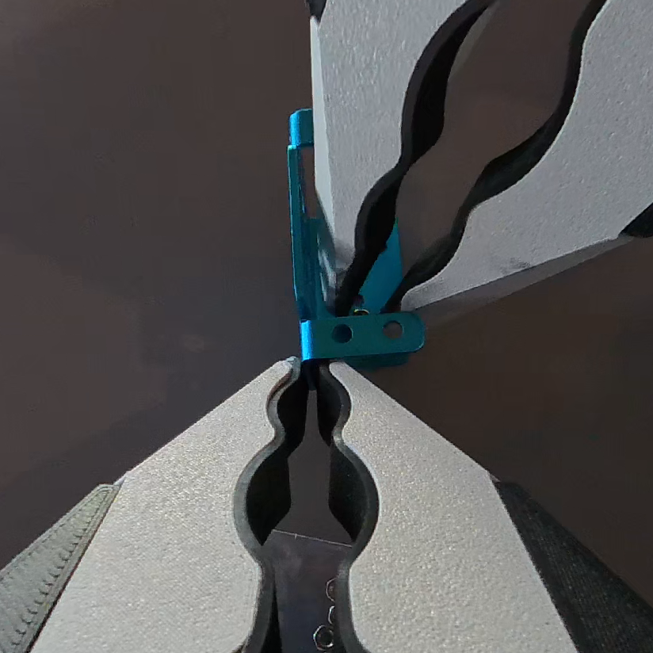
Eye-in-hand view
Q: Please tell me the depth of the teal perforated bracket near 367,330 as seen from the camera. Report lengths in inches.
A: 5.1 inches
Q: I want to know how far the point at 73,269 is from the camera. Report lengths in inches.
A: 7.1 inches
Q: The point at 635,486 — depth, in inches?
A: 5.9 inches
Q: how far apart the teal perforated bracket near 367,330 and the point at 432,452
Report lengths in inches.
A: 1.4 inches
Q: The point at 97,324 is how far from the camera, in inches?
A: 6.8 inches
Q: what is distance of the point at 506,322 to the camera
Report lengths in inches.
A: 6.7 inches
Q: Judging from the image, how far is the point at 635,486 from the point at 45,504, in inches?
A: 5.7 inches
